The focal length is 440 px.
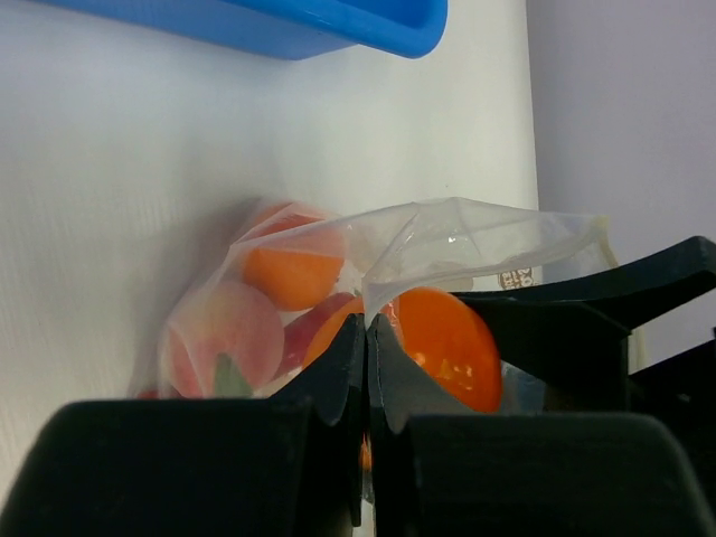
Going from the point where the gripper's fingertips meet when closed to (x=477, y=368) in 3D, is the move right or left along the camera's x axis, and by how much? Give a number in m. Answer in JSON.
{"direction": "right", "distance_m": 0.042}

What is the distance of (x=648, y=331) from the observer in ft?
2.070

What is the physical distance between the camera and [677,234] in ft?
1.915

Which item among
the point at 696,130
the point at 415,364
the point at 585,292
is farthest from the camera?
the point at 696,130

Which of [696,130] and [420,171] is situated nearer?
[420,171]

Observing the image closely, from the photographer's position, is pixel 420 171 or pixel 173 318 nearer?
pixel 173 318

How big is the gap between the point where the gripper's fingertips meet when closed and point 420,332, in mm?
24

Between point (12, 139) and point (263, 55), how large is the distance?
177 millimetres

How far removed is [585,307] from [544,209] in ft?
1.887

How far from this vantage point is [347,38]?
0.796 ft

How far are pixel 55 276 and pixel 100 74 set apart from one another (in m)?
0.124

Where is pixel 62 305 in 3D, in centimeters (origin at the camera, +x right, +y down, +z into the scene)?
(-17.4, 2.1, 24.9)

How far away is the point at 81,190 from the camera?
0.837 feet

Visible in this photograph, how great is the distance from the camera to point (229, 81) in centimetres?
31.9

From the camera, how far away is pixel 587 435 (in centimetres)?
3.3

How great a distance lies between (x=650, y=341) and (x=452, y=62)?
0.486 metres

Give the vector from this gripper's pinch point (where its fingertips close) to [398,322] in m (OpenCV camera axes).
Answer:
(0.012, 0.000, 0.011)

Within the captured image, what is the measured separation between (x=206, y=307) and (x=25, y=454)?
0.125 m

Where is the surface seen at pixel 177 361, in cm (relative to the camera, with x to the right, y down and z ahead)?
(-12.2, 6.1, 28.5)

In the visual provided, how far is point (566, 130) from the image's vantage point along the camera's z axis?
0.661 m

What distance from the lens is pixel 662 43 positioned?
0.563 metres

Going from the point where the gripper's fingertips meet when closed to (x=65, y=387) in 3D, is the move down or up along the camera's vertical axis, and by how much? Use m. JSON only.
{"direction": "down", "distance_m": 0.050}

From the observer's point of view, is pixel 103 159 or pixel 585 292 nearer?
pixel 585 292

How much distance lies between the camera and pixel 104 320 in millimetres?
265

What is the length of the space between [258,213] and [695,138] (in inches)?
22.23

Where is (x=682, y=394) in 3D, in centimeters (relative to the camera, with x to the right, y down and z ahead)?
(12.1, 4.7, 16.4)

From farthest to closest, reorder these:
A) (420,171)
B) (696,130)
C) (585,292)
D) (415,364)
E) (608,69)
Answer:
1. (608,69)
2. (696,130)
3. (420,171)
4. (585,292)
5. (415,364)
